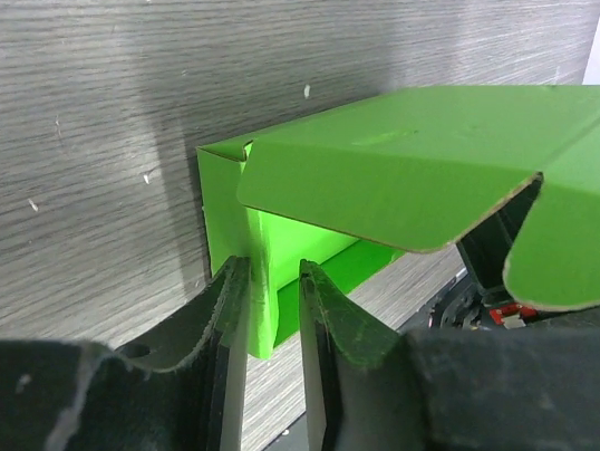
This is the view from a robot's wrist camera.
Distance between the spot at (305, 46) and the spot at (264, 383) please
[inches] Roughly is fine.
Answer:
About 6 in
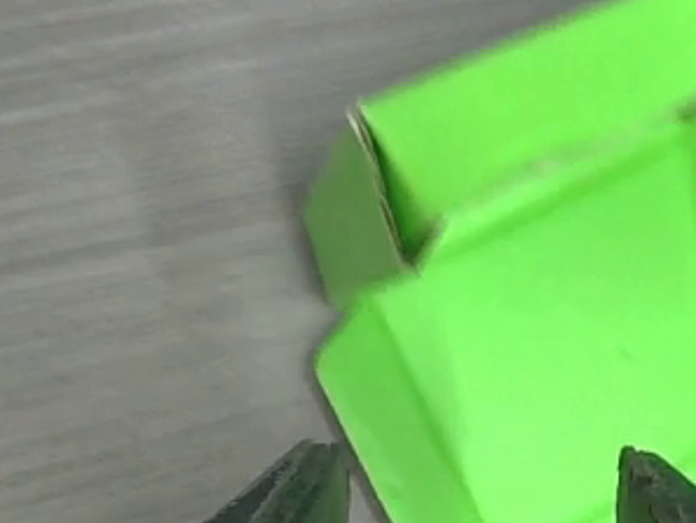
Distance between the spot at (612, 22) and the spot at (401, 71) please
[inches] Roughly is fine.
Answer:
About 4 in
